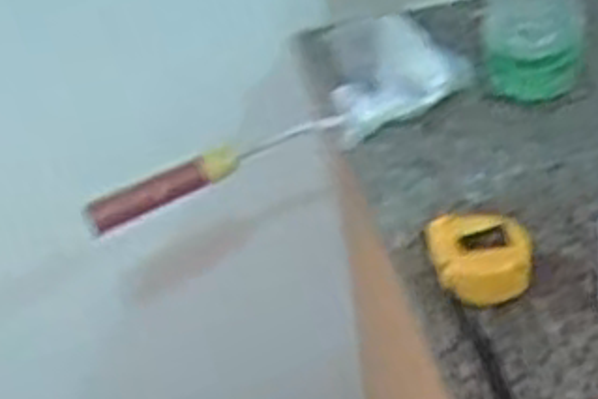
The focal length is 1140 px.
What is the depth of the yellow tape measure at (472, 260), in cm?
74.2
